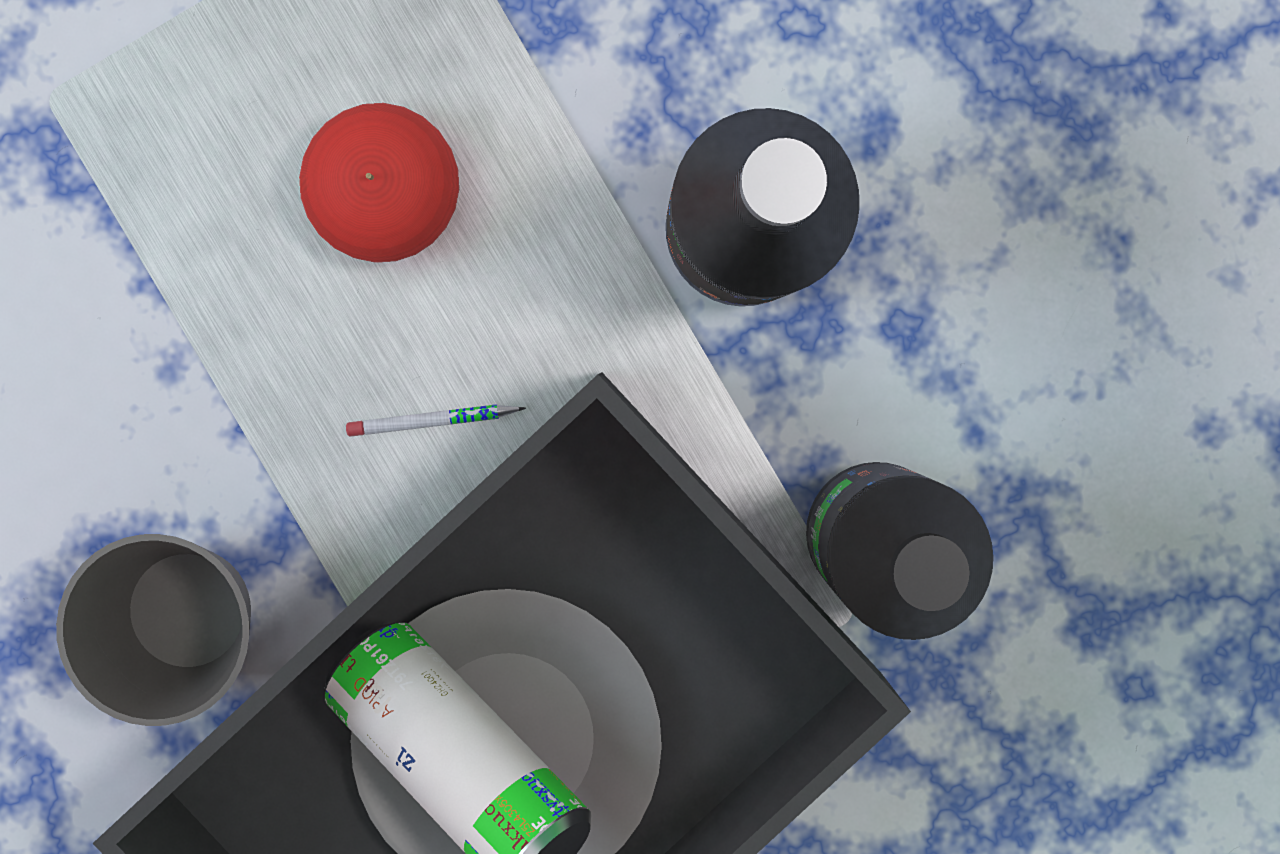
Q: In this picture, how far from the camera is the bottle seen at (900, 549)? Roughly is fine. Tell me briefly.
A: 90 centimeters, roughly.
Q: In this picture, how far from the camera is the can seen at (451, 748)? Roughly is fine. Tell me briefly.
A: 101 centimeters, roughly.
Q: In this picture, how far from the camera is the pen seen at (429, 419)? Roughly is fine. Tell me briefly.
A: 109 centimeters, roughly.
Q: In this picture, how far from the camera is point (555, 648)? Roughly is fine. Tell me briefly.
A: 109 centimeters, roughly.
Q: In this picture, how far from the camera is the cup seen at (154, 629)? Roughly is fine. Tell me briefly.
A: 110 centimeters, roughly.
Q: In this picture, how far from the camera is point (501, 474)? Roughly is fine. Tell me briefly.
A: 98 centimeters, roughly.
